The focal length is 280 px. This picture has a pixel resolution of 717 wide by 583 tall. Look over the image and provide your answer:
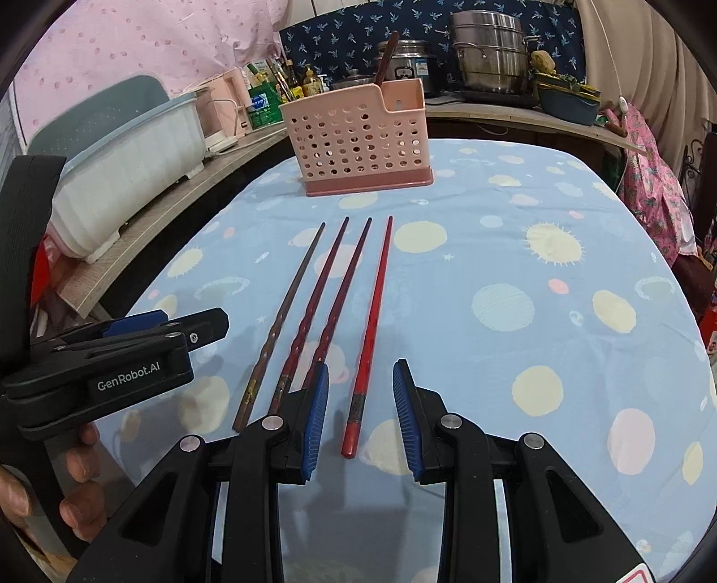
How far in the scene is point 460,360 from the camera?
0.166 metres

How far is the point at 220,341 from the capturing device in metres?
0.218

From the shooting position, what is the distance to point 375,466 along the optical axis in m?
0.132

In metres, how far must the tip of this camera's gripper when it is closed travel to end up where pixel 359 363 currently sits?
0.050

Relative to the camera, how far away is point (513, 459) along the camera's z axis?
6.4cm

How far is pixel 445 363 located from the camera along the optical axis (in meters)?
0.168

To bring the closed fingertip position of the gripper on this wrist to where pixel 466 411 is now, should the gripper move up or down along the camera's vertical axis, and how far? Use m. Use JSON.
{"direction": "down", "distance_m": 0.027}

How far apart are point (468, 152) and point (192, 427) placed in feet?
1.775

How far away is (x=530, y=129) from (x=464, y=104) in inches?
9.02

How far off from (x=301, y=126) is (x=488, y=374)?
349mm

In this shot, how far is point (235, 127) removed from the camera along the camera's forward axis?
61.5 centimetres

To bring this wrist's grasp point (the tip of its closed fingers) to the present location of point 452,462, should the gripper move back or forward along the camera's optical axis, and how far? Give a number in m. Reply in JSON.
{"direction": "back", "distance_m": 0.065}

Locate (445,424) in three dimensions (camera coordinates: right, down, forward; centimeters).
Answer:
(2.6, 3.7, 7.5)

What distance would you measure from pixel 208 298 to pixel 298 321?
124 mm

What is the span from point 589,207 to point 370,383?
0.344m

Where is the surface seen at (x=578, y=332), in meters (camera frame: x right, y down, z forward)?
(0.157, 0.022, 0.154)

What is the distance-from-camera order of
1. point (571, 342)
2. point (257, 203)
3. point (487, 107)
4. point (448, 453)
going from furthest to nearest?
1. point (487, 107)
2. point (257, 203)
3. point (571, 342)
4. point (448, 453)

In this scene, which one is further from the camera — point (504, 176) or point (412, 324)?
point (504, 176)

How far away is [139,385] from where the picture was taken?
0.237 ft

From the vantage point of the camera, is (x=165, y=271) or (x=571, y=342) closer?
(x=571, y=342)

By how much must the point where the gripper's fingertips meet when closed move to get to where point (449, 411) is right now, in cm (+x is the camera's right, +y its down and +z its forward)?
(5.0, 2.6, 1.6)

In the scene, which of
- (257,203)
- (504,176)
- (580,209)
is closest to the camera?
(580,209)

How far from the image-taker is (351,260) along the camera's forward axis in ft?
0.834

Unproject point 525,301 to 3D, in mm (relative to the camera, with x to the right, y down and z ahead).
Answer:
(125, 0, 184)

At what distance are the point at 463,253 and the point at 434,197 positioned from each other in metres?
0.111

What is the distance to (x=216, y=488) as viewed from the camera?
0.200ft

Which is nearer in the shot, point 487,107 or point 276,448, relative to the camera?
point 276,448
